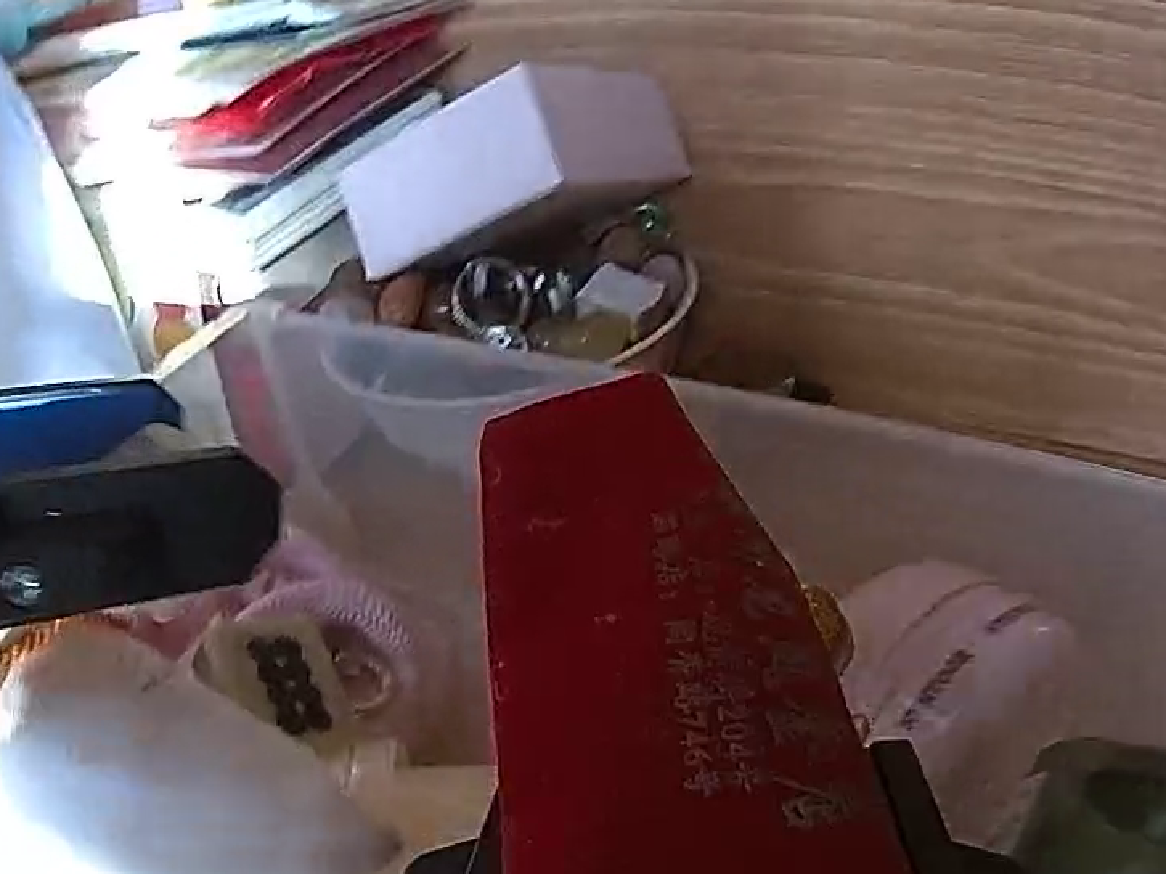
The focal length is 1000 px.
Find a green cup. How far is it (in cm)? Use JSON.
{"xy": [1161, 860], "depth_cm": 10.7}
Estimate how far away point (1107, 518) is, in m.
0.171
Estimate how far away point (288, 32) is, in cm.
22.9
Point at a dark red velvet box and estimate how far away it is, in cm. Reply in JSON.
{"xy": [672, 731], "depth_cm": 8.6}
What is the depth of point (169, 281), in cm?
24.7
